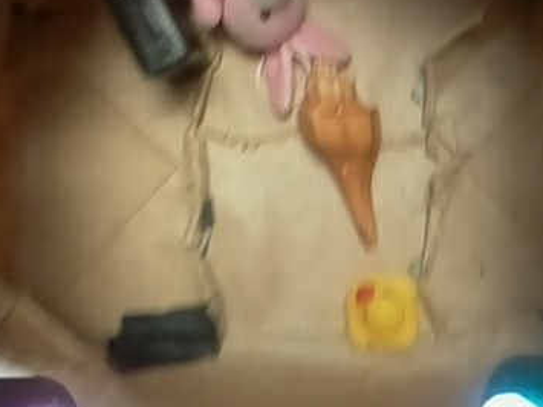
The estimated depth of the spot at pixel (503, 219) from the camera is 23 cm.
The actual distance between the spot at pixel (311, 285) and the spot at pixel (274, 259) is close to 2 cm.
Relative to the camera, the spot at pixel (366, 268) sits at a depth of 24 cm.
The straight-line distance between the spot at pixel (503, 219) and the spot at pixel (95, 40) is 21 cm.
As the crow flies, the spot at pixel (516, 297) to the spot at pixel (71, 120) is 22 cm.
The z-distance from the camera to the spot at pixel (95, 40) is 24 cm.
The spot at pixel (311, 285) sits 24 cm from the camera.
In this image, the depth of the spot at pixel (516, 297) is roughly 23 cm.
